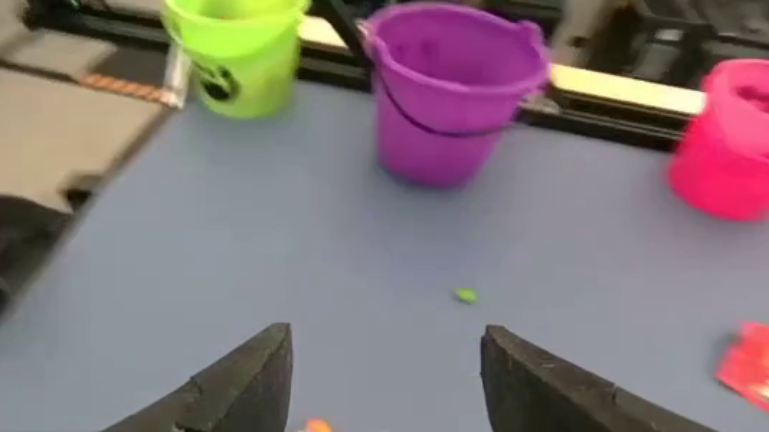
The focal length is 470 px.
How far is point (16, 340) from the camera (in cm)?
33.6
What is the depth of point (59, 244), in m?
0.397
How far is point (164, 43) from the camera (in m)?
0.607
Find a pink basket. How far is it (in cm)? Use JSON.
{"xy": [739, 160], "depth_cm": 44.9}
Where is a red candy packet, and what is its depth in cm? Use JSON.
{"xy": [762, 372], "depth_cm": 36.5}
